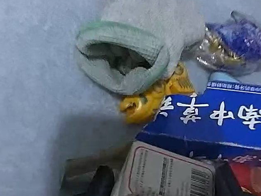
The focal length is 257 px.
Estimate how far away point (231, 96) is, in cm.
14.6
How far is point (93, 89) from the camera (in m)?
0.149
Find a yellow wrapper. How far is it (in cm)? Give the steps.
Location: (149, 99)
Opposite edges: (124, 116), (188, 76)
Apparent size = sqrt((188 - 124)^2 + (116 - 76)^2) = 75 px
Physical size: about 4.7 cm
Depth = focal length * physical size / apparent size = 257 * 4.7 / 75 = 16.1 cm
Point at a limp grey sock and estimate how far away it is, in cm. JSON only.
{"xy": [128, 44], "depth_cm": 12.0}
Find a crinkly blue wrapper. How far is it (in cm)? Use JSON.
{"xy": [234, 44], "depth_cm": 19.1}
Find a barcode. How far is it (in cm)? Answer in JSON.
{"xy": [199, 189], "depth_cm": 10.7}
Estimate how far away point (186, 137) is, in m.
0.133
